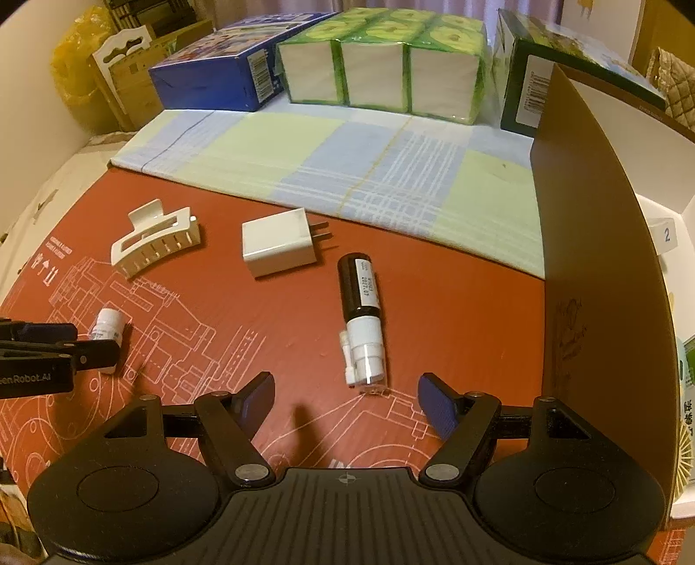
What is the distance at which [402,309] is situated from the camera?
8.55 inches

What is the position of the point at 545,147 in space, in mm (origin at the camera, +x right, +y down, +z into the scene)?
(183, -141, 235)

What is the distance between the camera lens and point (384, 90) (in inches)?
12.84

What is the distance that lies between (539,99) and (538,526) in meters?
0.392

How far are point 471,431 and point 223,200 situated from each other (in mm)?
300

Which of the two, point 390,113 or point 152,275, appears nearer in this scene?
point 152,275

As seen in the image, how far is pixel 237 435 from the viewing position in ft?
0.234

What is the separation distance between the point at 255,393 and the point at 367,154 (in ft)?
0.881

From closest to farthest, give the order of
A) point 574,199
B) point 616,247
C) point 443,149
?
1. point 616,247
2. point 574,199
3. point 443,149

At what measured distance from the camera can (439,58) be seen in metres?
0.265

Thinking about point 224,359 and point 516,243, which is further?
point 516,243

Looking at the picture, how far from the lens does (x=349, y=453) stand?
172 mm

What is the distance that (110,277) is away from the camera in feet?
0.844

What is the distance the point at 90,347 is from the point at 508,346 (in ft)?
0.896

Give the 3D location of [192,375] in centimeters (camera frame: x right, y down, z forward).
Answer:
(-10.6, 5.1, 20.3)

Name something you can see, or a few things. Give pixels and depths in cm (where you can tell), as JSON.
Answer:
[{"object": "dark spray bottle", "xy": [360, 304], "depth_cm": 19.6}, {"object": "white tag", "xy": [667, 234]}]

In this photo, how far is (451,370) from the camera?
7.56 inches

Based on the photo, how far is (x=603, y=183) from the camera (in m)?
0.127
